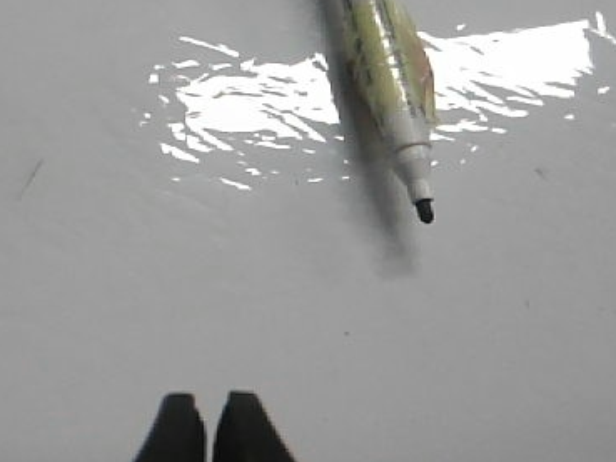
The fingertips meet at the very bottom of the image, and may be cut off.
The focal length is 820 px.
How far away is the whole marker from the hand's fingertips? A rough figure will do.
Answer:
About 20 centimetres.
